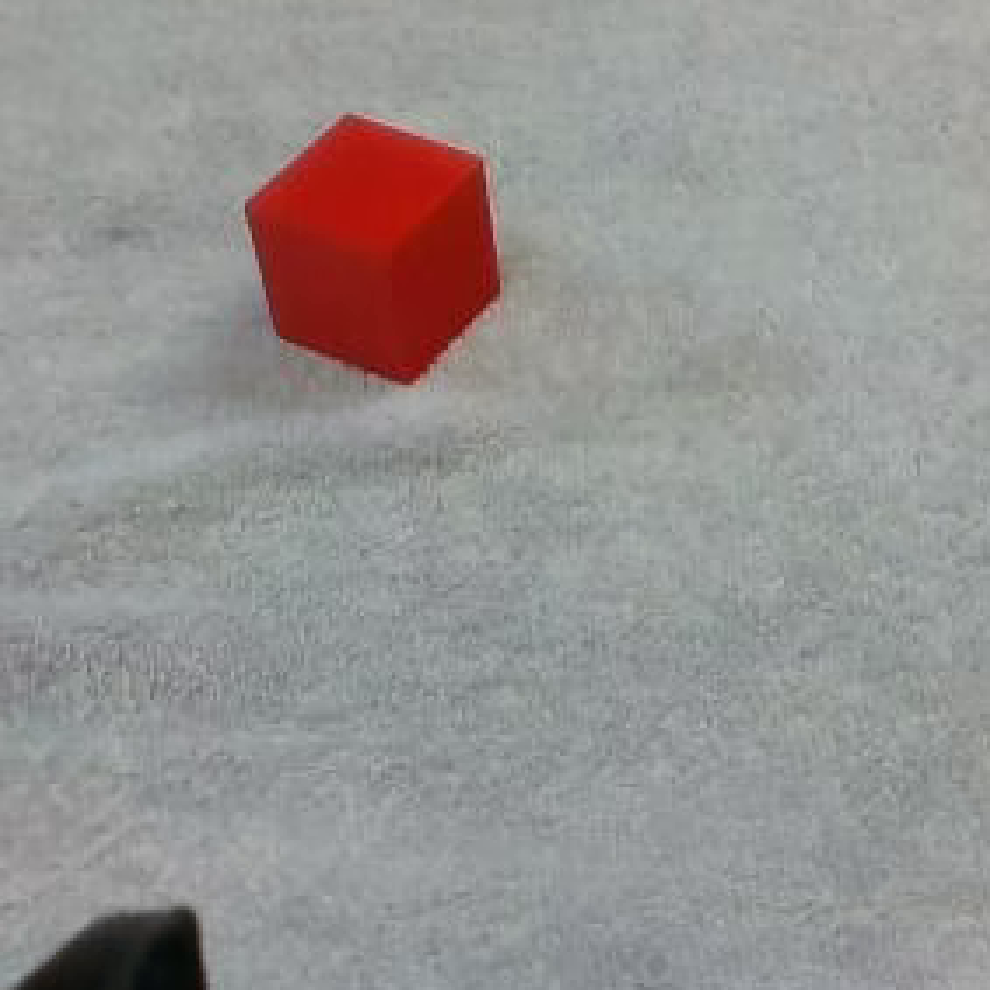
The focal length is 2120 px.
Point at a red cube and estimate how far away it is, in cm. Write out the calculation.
Position in the image: (369, 243)
Endpoints: (250, 203), (497, 291)
Apparent span = sqrt((497 - 250)^2 + (291 - 203)^2) = 262 px
Real span ≈ 6.1 cm
Distance = focal length * real span / apparent span = 2120 * 6.1 / 262 = 49.4 cm
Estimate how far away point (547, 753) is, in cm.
41.1
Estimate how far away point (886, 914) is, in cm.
38.1
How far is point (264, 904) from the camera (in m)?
0.391
